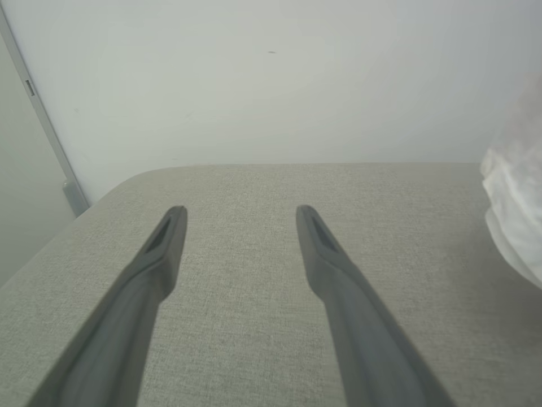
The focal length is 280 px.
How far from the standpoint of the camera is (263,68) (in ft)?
1.858

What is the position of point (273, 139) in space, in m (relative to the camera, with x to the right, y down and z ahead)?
(0.004, -0.151, 0.649)

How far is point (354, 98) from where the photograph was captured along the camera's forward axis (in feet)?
1.902

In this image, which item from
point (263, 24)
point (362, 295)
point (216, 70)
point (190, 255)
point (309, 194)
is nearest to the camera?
point (362, 295)

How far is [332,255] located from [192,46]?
0.616 metres

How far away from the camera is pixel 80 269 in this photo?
287 mm

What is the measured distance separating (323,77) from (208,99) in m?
0.255

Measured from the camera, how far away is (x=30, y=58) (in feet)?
1.963

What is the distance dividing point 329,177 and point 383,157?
291mm

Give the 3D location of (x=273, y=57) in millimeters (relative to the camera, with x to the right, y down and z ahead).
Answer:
(4, -298, 553)

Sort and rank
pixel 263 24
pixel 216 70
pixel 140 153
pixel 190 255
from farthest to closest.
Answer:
1. pixel 140 153
2. pixel 216 70
3. pixel 263 24
4. pixel 190 255

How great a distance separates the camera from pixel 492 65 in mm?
519

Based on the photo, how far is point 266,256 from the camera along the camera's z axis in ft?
0.905

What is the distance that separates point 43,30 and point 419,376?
2.831 feet

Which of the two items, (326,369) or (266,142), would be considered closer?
(326,369)

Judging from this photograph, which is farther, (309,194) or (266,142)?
(266,142)

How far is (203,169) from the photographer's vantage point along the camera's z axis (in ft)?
1.597

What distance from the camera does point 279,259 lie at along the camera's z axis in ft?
0.892

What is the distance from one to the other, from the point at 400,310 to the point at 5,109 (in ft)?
2.788

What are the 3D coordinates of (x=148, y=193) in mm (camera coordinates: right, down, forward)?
(-194, -15, 420)

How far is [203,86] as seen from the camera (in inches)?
23.62

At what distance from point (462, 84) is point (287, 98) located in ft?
1.118

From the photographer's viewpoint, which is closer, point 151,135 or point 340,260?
point 340,260
